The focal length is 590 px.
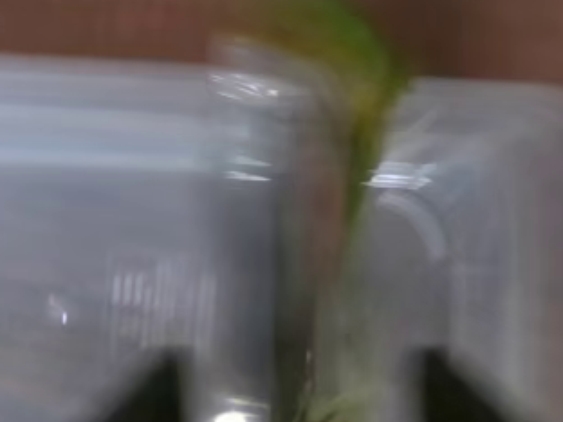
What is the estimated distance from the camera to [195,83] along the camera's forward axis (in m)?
0.232

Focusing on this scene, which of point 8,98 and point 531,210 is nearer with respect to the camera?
point 531,210

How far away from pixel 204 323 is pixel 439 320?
0.283 feet

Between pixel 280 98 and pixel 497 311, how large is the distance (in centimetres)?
11.3

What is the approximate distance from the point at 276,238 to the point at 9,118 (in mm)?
118

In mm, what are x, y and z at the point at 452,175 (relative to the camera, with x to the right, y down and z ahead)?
(64, -13, 218)

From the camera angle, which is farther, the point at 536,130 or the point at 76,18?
the point at 76,18

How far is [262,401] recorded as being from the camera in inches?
8.51

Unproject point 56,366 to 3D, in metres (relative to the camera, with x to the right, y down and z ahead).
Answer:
(-0.084, 0.058, 0.226)

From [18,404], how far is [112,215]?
7.8cm

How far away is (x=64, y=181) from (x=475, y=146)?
159 millimetres

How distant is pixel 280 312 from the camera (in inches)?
8.58

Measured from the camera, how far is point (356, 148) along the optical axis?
0.220 meters

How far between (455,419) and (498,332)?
0.468 feet

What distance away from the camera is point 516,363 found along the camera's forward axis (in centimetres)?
21.2

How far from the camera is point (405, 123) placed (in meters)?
0.222

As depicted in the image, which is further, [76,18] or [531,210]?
[76,18]

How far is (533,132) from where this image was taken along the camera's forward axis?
218 mm

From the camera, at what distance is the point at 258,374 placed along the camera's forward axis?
0.716 ft

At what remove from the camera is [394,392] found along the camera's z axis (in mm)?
212

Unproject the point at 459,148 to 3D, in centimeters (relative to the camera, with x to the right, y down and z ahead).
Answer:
(6.7, -2.4, 21.9)
